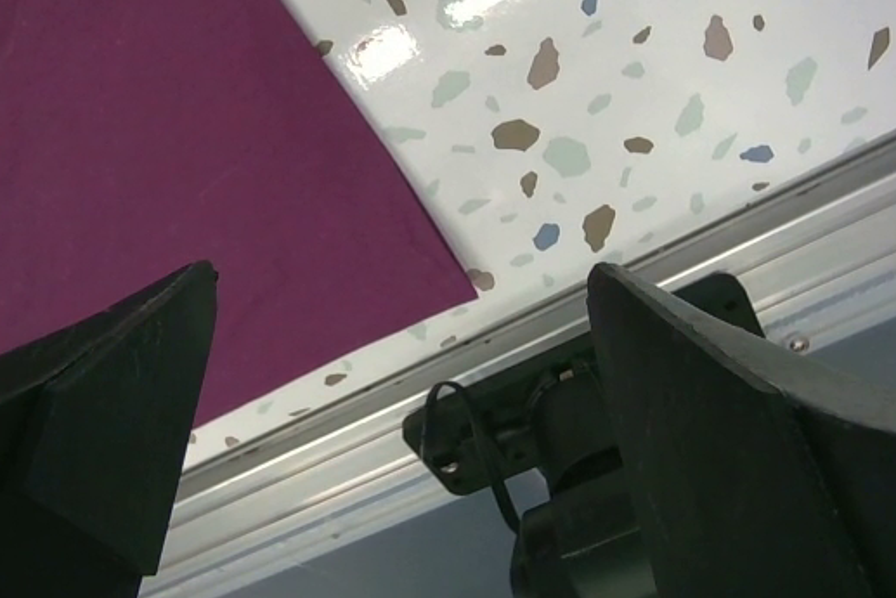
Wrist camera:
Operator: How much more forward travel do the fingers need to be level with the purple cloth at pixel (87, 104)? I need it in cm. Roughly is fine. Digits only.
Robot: 14
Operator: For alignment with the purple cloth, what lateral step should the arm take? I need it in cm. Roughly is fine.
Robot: left 14
